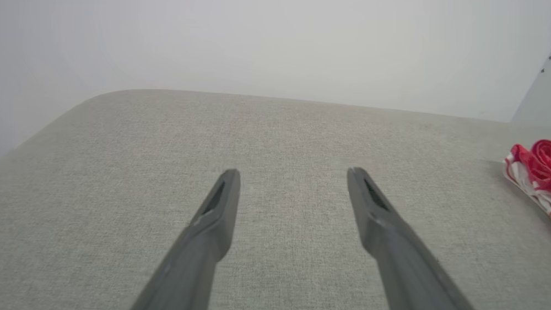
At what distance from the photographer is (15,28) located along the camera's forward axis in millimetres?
577

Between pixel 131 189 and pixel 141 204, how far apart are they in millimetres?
27

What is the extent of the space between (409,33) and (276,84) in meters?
0.336

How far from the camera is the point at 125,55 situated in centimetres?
61.8

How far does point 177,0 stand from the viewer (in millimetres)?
555

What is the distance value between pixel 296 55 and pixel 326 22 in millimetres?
98

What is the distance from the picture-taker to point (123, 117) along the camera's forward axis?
41.3 centimetres

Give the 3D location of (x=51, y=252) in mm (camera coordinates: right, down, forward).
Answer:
(-175, 76, 226)

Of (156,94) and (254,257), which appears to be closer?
(254,257)

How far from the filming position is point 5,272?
0.699 feet

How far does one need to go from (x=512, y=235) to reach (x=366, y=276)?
166 millimetres

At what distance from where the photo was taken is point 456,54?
2.044 ft

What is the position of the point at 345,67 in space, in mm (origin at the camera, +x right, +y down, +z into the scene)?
(172, -216, 640)

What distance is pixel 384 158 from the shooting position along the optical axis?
33.7cm

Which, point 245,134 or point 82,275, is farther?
point 245,134

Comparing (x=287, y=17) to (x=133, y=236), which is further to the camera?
(x=287, y=17)

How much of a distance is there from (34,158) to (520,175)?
58.1 centimetres

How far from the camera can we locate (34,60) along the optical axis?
2.027 feet

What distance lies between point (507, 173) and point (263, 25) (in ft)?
1.705

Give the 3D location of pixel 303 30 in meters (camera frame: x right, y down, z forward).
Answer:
(0.065, -0.284, 0.590)

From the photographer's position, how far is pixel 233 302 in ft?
0.662

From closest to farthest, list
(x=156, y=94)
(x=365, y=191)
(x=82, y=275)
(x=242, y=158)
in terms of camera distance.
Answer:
(x=365, y=191), (x=82, y=275), (x=242, y=158), (x=156, y=94)

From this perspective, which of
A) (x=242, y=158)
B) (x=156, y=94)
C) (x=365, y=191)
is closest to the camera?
(x=365, y=191)
